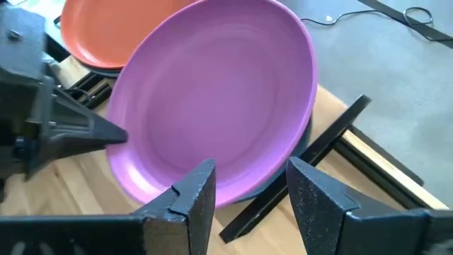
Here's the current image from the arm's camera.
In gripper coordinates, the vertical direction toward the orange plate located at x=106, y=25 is up.
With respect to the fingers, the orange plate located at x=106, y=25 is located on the left.
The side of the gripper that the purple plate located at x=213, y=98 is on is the left.
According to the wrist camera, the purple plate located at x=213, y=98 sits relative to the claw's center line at 0.8 cm up.
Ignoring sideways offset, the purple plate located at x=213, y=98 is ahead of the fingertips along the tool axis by 10.8 cm.
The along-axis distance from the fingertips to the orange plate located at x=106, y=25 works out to 25.3 cm.
